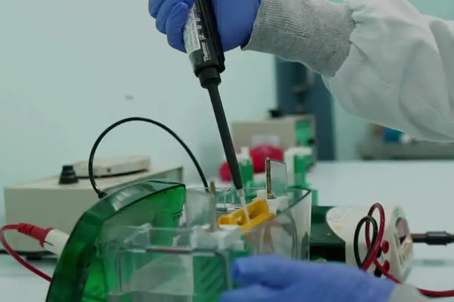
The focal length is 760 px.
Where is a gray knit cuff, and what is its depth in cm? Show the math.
Position in the image: (301, 27)
Edges: (261, 4), (347, 52)
Span in the image = sqrt((347 - 261)^2 + (52 - 4)^2) = 98 px
True span: about 9.7 cm
Depth = focal length * true span / span in the image = 760 * 9.7 / 98 = 75.2 cm
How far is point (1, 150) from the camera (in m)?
0.894
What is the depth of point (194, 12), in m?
0.711
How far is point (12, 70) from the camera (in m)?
0.912
